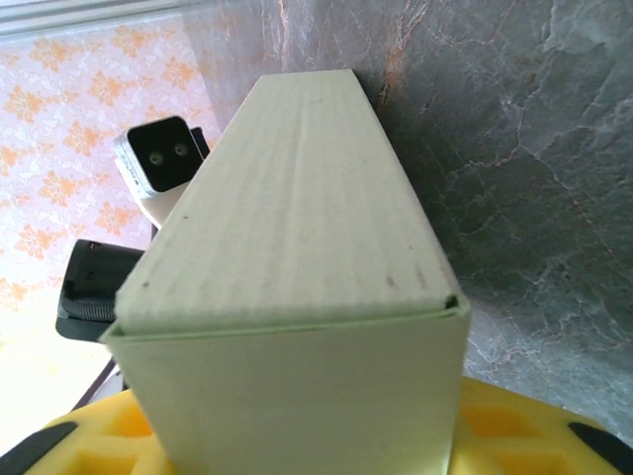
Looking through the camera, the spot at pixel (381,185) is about 7.1 centimetres away.
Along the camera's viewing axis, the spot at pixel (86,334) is 28.3 centimetres out.
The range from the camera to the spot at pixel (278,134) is 9.8 centimetres.
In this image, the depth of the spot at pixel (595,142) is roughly 8.0 centimetres.
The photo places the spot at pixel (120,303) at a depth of 4.8 centimetres.
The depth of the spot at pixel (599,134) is 7.8 centimetres.
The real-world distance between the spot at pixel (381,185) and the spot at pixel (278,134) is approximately 3.8 centimetres.
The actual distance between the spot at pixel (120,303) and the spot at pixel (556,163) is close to 9.4 centimetres.
